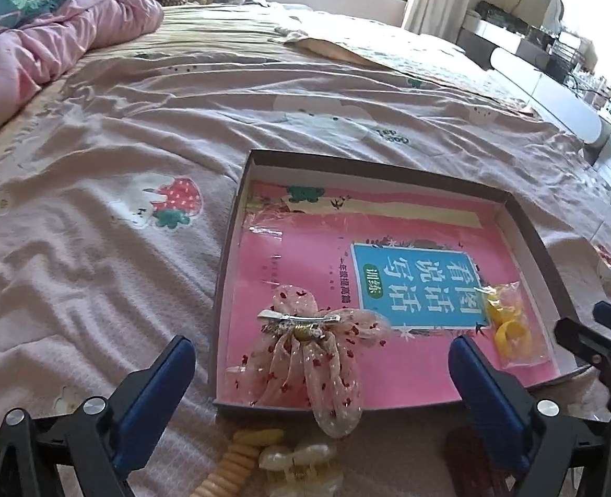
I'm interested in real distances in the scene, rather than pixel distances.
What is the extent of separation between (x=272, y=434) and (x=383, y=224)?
215 millimetres

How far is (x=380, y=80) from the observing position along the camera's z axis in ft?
1.889

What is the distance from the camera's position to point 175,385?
94 mm

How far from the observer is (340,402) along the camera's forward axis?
0.467 feet

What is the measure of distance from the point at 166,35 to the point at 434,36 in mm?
2250

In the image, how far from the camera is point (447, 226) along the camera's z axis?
1.034 ft

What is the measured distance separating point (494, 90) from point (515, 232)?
80.4 cm

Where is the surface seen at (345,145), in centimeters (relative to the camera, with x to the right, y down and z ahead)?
(5.0, -13.1, 39.3)

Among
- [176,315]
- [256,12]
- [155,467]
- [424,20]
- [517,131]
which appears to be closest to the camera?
[155,467]

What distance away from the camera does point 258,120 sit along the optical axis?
40.0cm

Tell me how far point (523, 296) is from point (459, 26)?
2.889 meters

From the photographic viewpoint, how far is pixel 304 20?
1021mm

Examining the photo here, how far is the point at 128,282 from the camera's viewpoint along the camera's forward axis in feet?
0.707

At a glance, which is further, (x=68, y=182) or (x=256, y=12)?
(x=256, y=12)

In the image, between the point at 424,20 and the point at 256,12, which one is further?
the point at 424,20

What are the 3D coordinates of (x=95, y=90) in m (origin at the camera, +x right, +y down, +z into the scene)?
(-0.375, -0.280, 0.431)

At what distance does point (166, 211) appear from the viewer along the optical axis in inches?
10.49

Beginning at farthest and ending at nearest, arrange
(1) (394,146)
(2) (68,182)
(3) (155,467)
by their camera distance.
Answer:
(1) (394,146) > (2) (68,182) > (3) (155,467)

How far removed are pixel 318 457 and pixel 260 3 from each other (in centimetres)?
242.4

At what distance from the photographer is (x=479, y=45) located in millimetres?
1908

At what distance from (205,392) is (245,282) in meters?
0.089

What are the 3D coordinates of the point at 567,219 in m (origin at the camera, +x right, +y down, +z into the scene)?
(0.403, -0.047, 0.373)

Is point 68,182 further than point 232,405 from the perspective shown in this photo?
Yes
